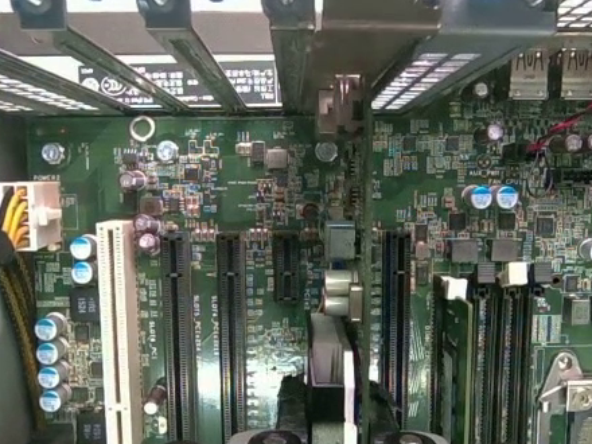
what is distance of the white plug at (37, 215) to the camera
Give it in cm. Roughly is fine. Answer in JSON.
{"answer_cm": 18}
Give me the depth of the motherboard at (268, 201). Give it in cm. Roughly is fine. Answer in JSON.
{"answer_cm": 20}
Work out how far pixel (498, 315) is from the gpu at (331, 397). Give it in cm. Roughly is fine. Answer in JSON.
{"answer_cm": 10}
The gpu at (331, 397) and pixel (199, 338): which of them is farther from the lens? Answer in JSON.
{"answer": "pixel (199, 338)"}
Find the depth of pixel (271, 129). Give it in cm. Roughly is fine. Answer in JSON.
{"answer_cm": 20}
Given 50 cm, is pixel (510, 347) nearer the camera than that? Answer in JSON.
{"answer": true}
What depth does the camera see pixel (158, 127) at (cm)? Roughly is fine. Answer in JSON.
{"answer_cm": 20}
